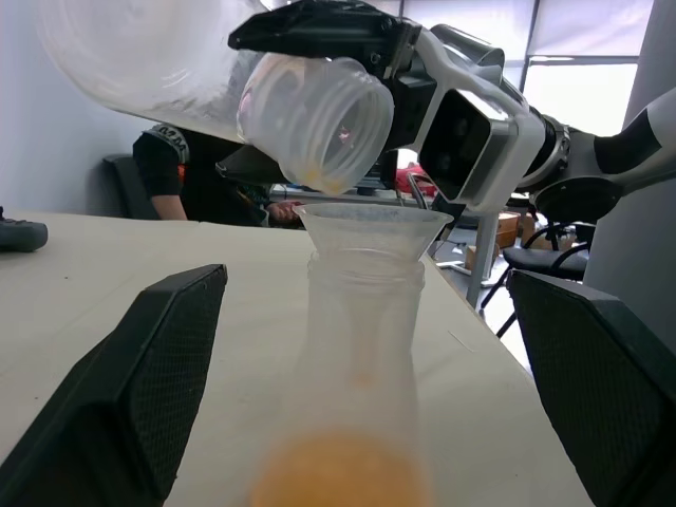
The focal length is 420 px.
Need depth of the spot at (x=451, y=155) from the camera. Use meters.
0.187 m
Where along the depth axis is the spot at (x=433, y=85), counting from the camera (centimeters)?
18.7 cm
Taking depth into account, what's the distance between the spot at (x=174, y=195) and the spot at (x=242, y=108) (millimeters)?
890 mm
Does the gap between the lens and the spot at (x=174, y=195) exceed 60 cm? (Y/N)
Y
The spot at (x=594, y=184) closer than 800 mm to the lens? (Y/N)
Y
